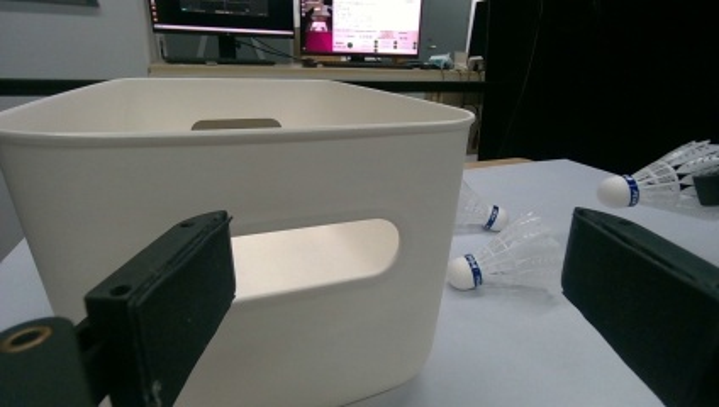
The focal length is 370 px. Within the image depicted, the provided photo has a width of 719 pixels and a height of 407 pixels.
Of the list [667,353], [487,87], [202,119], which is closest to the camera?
[667,353]

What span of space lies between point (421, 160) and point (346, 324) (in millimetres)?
78

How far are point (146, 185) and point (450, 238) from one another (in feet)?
0.417

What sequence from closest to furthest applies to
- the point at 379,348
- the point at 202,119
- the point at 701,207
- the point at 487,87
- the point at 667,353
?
1. the point at 667,353
2. the point at 379,348
3. the point at 701,207
4. the point at 202,119
5. the point at 487,87

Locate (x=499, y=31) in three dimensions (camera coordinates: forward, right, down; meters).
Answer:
(1.400, 0.533, -0.660)

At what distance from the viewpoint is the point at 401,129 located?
134 millimetres

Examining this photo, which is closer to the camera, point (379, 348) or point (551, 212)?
point (379, 348)

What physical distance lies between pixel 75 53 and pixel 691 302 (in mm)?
1508

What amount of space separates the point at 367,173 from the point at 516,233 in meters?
0.206

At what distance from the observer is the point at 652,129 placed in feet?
3.896

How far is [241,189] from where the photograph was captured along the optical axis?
0.393ft

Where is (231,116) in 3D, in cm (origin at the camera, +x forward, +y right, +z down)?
(34.8, -12.2, -8.3)

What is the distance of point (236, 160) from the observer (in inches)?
4.55

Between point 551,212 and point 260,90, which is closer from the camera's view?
point 260,90

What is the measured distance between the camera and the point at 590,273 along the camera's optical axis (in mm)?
84

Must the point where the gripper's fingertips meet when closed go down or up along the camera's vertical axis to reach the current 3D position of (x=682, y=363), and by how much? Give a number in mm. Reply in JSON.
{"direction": "down", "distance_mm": 20}

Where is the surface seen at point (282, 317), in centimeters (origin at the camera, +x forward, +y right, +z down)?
(14.6, -3.1, 4.5)

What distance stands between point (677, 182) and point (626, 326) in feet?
0.888

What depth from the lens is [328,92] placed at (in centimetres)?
34.5

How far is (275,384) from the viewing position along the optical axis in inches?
6.31

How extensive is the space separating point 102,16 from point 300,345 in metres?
1.401

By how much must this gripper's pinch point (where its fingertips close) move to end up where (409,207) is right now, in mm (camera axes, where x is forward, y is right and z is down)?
(36, 10, -6)

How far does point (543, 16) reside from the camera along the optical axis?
135.8 cm

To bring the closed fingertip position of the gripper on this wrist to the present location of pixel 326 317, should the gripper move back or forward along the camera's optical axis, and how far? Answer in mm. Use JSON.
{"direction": "forward", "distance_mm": 42}

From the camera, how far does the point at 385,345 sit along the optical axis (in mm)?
177

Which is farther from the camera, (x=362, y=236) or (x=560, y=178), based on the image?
(x=560, y=178)

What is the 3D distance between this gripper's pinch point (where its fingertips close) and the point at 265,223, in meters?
0.045
